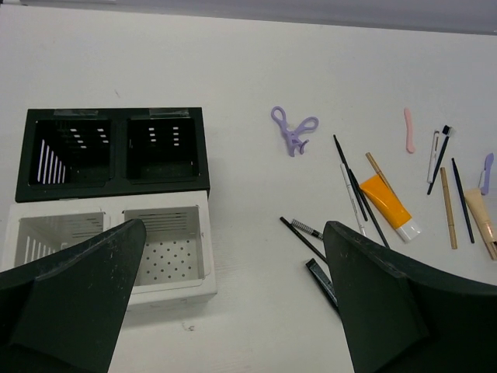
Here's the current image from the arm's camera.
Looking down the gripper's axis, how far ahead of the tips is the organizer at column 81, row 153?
Around 20.4 cm forward.

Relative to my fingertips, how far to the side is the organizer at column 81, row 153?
That's 20.8 cm left.

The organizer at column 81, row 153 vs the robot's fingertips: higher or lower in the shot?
The organizer at column 81, row 153 is higher in the shot.

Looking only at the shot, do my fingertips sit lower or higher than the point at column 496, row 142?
In the shot, the fingertips appear lower than the point at column 496, row 142.

